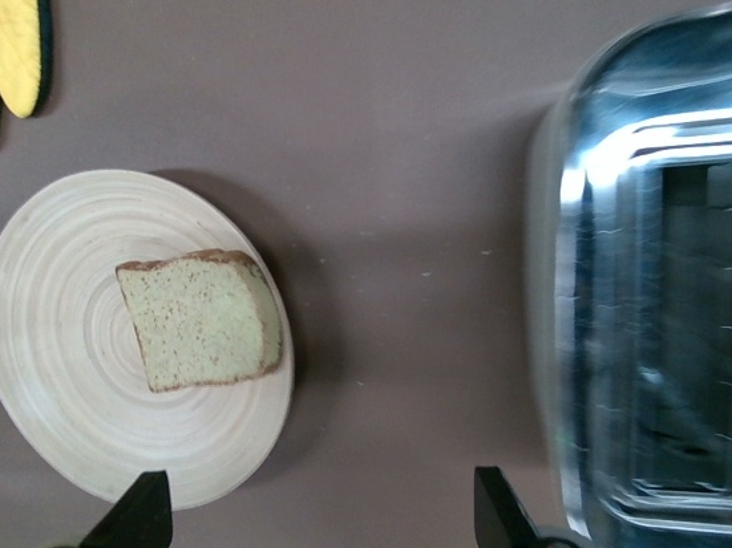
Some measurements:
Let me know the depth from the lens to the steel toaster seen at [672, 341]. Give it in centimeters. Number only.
21.8
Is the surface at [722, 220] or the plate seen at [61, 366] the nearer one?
surface at [722, 220]
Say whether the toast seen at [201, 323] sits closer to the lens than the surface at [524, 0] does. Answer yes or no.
No
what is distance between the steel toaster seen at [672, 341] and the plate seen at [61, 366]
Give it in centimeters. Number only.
49.1
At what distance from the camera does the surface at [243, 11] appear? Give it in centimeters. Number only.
40.3
